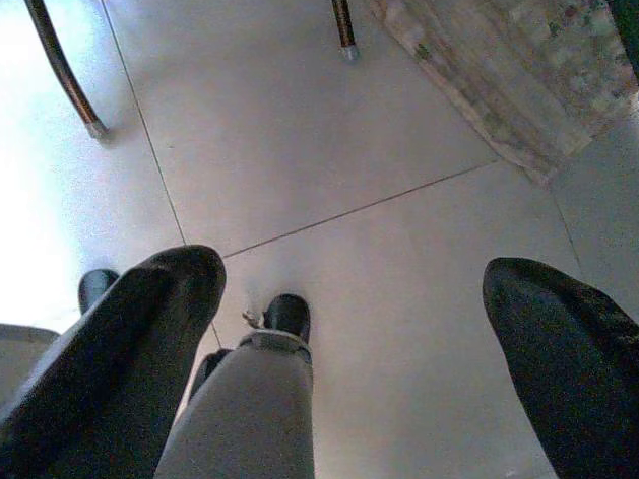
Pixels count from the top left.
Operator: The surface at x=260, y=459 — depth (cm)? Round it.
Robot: The surface at x=260, y=459 sits about 14 centimetres away.
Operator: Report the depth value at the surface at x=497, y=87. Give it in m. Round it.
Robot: About 0.63 metres.
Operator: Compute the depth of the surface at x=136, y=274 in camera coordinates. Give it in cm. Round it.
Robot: 8 centimetres or so.
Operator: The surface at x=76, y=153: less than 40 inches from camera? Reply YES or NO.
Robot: YES.
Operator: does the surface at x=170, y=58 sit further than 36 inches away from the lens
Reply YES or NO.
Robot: NO.
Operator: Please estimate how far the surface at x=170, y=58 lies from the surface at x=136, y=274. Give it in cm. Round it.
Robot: It comes to 62 centimetres.
